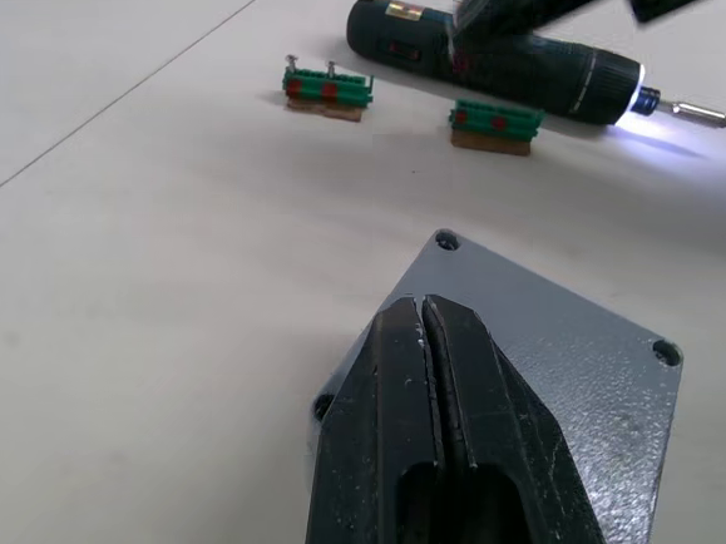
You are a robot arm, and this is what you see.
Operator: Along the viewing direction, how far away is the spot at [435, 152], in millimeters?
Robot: 256 millimeters.
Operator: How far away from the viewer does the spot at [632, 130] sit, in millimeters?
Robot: 288 millimeters.
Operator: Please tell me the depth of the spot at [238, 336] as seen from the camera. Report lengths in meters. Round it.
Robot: 0.18 meters.
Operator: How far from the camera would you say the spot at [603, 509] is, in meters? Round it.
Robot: 0.10 meters.
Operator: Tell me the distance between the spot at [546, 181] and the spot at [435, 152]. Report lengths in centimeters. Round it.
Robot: 6 centimeters.
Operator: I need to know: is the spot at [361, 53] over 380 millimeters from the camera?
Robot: No.
